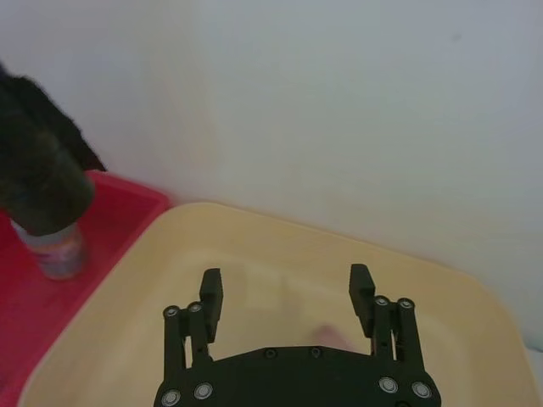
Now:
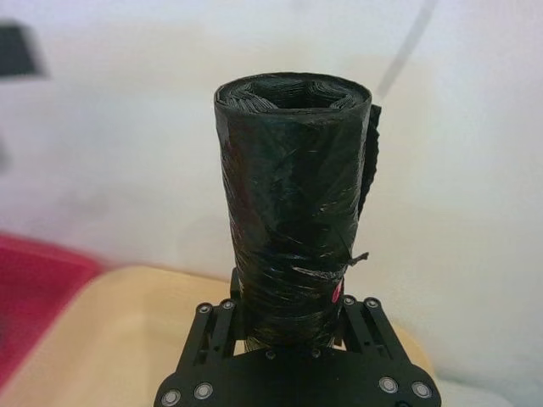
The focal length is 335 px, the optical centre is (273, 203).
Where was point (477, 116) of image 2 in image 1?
out of view
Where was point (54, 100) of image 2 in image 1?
[134, 25]
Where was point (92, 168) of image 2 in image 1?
[168, 98]
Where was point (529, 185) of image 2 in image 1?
out of view
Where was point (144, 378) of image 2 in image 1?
hidden
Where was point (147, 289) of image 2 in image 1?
[215, 225]
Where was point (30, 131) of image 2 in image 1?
[111, 62]
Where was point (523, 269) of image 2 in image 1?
out of view
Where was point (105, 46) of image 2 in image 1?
out of view
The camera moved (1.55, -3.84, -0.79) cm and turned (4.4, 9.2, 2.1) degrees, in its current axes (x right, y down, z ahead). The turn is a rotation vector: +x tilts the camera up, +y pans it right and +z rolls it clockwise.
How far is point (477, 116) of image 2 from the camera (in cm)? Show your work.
In image 1: out of view, so can't triangulate
Estimated depth ≈ 21.6 cm
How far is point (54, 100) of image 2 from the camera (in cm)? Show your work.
In image 1: (134, 25)
Lens distortion: small
With the camera's turn undone = (134, 25) rotated by (-4.4, -9.2, -2.1) degrees = (66, 50)
Parallax in y = 50 - 100 = -50 px
Pixels from centre = 50 - 203 = -153 px
Depth = (focal length * move down - pixels from centre * move ahead) / parallax = (335 * (-3.84) - (-153) * (-0.79)) / (-50) = (-1286.4 - 120.87) / (-50) = -1407.27 / (-50) = 28.1 cm
